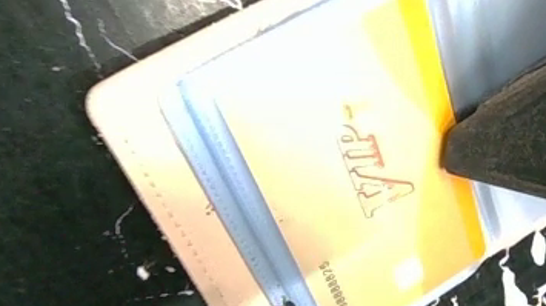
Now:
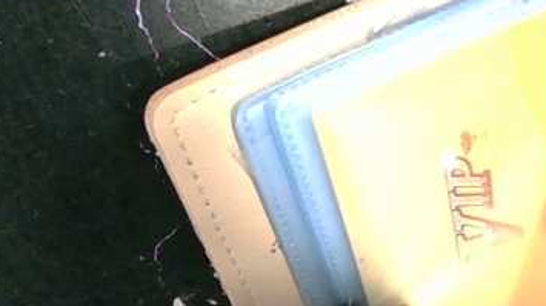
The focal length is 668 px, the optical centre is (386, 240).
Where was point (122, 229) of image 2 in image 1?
[87, 209]
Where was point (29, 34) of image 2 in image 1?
[0, 58]
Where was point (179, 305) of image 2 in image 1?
[142, 273]
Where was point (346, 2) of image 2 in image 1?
[237, 10]
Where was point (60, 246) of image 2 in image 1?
[40, 226]
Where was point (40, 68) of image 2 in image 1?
[10, 83]
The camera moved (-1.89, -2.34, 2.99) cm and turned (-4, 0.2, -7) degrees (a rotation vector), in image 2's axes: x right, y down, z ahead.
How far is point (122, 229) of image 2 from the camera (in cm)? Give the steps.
Same point in image 1: (87, 209)
Lens distortion: small
With the camera's turn undone = (87, 209) rotated by (4, -0.2, 7) degrees = (91, 125)
Shift in y = 125 - 229 = -104 px
Pixels from centre = 125 - 240 = -115 px
Depth = (focal length · move down - pixels from centre · move ahead) / shift = (668 · (-2.34) - (-115) · 2.99) / (-104) = (-1563.12 - (-343.85)) / (-104) = -1219.27 / (-104) = 11.7 cm
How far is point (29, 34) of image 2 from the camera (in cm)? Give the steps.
Same point in image 1: (0, 58)
Lens distortion: too large to triangulate
Depth ≈ 9.4 cm
